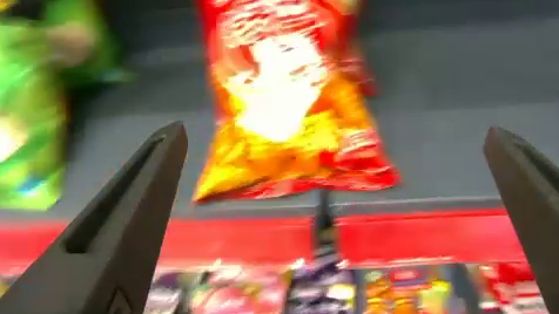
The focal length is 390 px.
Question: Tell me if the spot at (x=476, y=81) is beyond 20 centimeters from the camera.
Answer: Yes.

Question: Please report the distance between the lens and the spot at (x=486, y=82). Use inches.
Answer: Approximately 14.8 inches.

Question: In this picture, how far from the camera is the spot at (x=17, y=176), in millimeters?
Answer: Approximately 325 millimeters.

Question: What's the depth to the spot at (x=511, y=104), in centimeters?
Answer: Approximately 34.5 centimeters.

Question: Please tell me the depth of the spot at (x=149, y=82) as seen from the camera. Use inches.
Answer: Approximately 18.7 inches.

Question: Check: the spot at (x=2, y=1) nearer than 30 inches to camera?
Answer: Yes.

